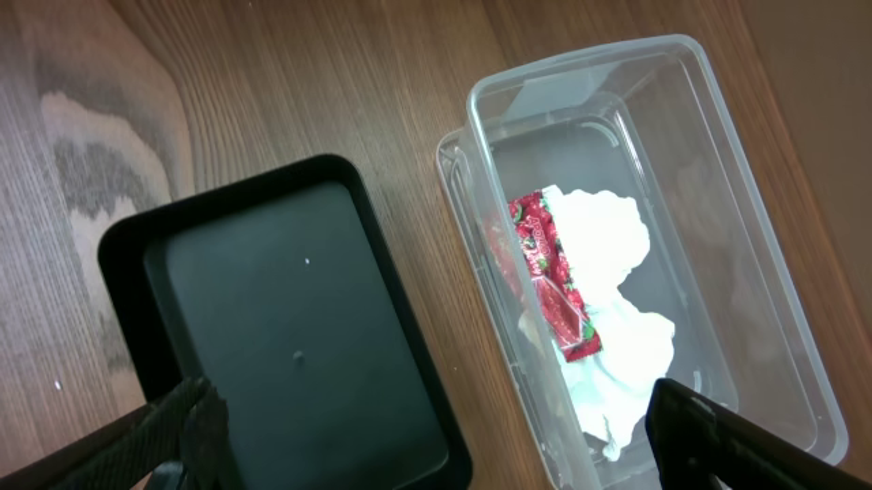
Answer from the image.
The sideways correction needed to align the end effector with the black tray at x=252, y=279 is 14.5 centimeters to the left.
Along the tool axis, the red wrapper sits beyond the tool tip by 21.9 centimeters.
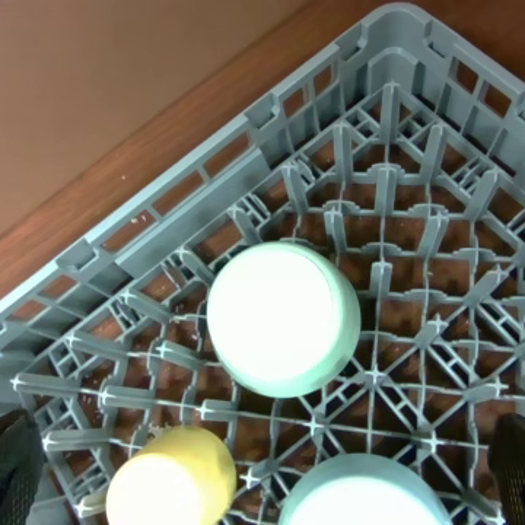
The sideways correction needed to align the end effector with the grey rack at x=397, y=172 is 11.2 centimeters to the right.
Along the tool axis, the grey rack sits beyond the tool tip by 33.5 centimeters.
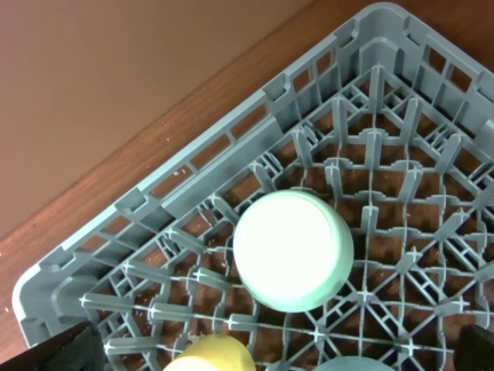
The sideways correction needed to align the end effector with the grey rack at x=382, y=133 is 11.2 centimeters to the right.
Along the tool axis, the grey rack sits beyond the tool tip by 33.6 centimeters.
